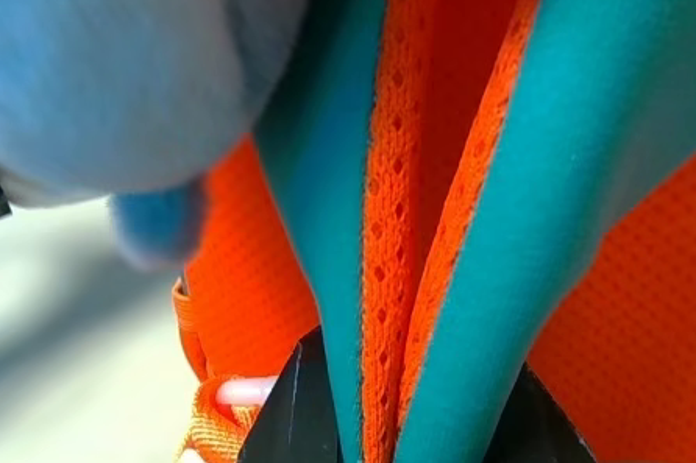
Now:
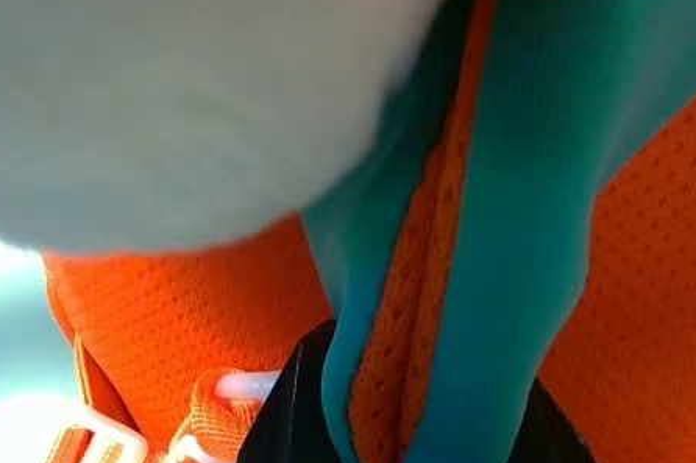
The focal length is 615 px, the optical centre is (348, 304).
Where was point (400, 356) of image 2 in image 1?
moved
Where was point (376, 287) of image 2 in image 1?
moved
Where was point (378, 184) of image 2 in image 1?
moved
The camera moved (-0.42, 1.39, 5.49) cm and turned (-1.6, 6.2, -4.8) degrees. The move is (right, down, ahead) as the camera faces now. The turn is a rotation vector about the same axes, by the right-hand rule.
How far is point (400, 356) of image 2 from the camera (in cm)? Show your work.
Match in image 1: it moved, so can't triangulate
Estimated depth ≈ 7.4 cm
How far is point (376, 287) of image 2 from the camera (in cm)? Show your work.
Match in image 1: it moved, so can't triangulate
Estimated depth ≈ 7.1 cm
